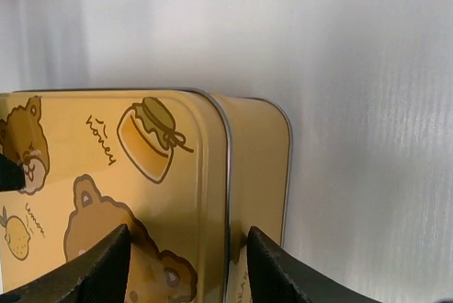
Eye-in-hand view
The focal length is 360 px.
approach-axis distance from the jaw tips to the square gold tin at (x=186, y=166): 1.1 cm.
